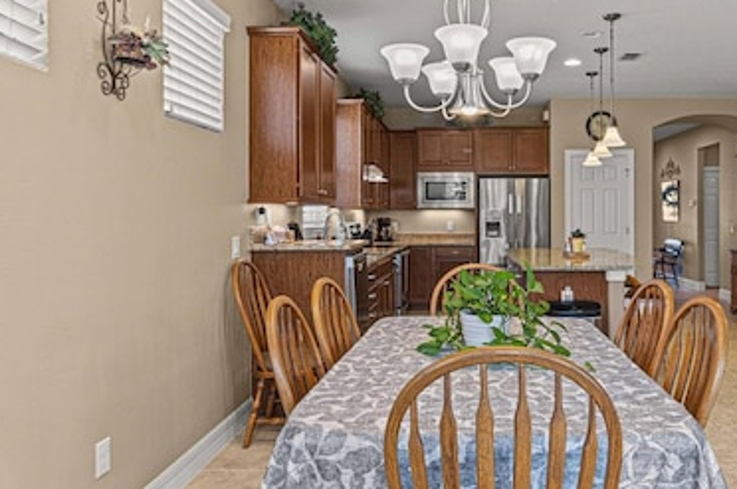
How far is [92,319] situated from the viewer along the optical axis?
2.55 m

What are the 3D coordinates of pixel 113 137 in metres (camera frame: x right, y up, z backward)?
(-0.91, 0.39, -2.67)

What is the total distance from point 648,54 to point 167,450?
16.3 ft

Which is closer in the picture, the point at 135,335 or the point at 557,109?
the point at 135,335

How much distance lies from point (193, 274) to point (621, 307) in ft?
9.15

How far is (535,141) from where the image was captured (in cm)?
817

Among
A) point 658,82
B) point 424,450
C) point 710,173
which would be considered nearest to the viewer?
point 424,450

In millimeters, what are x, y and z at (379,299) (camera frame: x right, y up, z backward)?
(99, -419, -5324)

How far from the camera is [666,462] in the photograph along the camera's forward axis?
150 centimetres

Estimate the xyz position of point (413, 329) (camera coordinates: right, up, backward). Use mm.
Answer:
(194, -354, -2905)

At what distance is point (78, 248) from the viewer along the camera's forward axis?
2454 mm

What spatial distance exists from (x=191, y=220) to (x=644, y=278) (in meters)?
6.38

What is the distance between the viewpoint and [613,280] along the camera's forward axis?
447 centimetres

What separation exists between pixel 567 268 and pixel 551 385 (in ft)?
8.77

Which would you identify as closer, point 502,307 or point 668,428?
point 668,428

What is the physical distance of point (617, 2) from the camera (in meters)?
4.43

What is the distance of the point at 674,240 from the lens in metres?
11.4

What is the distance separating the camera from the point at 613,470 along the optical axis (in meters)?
1.35

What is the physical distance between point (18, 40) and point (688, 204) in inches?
429

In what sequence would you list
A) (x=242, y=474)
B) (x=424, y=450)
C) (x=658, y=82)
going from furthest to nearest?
(x=658, y=82)
(x=242, y=474)
(x=424, y=450)

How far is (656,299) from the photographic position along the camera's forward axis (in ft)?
8.75

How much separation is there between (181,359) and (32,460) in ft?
3.53

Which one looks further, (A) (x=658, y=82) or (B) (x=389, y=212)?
(B) (x=389, y=212)
